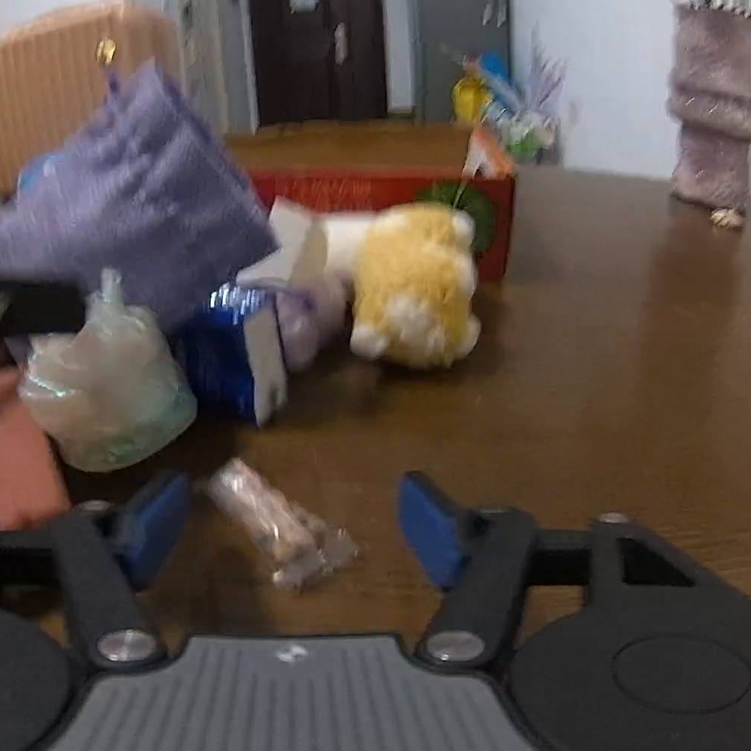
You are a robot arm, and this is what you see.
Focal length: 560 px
Ignore everything else; how wide is the plush at column 414, row 267 in centimeters? Reply in plain English. Answer: To grasp the plush at column 414, row 267, the gripper must open about 5.5cm.
which is deeper the peach suitcase at column 27, row 88 or the pink vase
Reply in plain English. Answer: In this photo, of the peach suitcase at column 27, row 88 and the pink vase, the more distant one is the peach suitcase.
Straight-line distance, the peach suitcase at column 27, row 88 to the pink vase at column 719, row 74 in centimeters? Reply in plain English. Answer: The actual distance between the peach suitcase at column 27, row 88 and the pink vase at column 719, row 74 is close to 80.7cm.
At what distance from the camera does the plush at column 414, row 267 appear in centimeters? Reply in plain English. Answer: From the viewpoint of this photo, the plush at column 414, row 267 is 23.8cm away.
